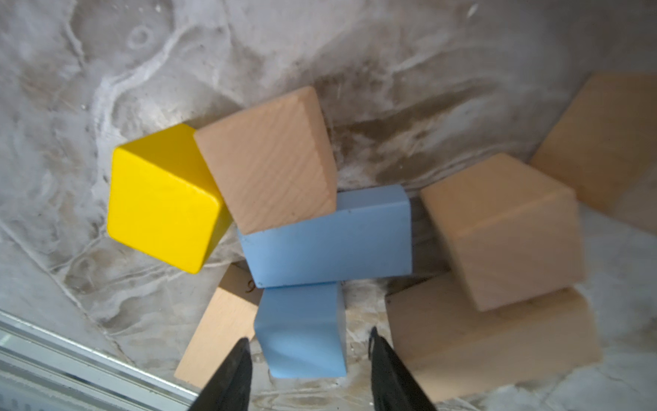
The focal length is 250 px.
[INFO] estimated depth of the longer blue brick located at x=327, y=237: 87 mm
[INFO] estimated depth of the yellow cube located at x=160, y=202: 67 mm
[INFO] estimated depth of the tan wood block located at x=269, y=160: 61 mm
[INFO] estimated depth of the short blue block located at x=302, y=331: 86 mm
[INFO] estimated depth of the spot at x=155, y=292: 125 mm
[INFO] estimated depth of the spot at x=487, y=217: 68 mm
